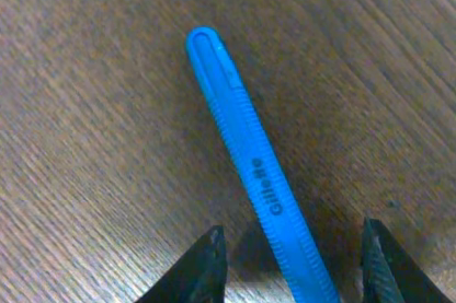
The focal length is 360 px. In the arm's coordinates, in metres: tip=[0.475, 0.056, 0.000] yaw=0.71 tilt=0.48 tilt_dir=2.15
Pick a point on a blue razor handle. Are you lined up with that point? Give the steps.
Blue razor handle: pixel (251, 154)
Going straight down, the gripper lands at: (279, 246)
Error right in the picture ≈ -0.007 m
Error up in the picture ≈ 0.024 m
Picture right, in the arm's axes = (cos(yaw), sin(yaw)) = (cos(0.71), sin(0.71)) = (0.758, 0.652)
Picture up, in the arm's axes = (-sin(yaw), cos(yaw)) = (-0.652, 0.758)
Move = error right × picture right + error up × picture up = -0.007 × (0.758, 0.652) + 0.024 × (-0.652, 0.758) = (-0.021, 0.014) m
Target = tip + move = (0.475, 0.056) + (-0.021, 0.014) = (0.454, 0.070) m
Length of the move = √((-0.021)² + 0.014²) = 0.025 m
Lined up (within 0.02 m)? 0.025 ≥ 0.02, so no
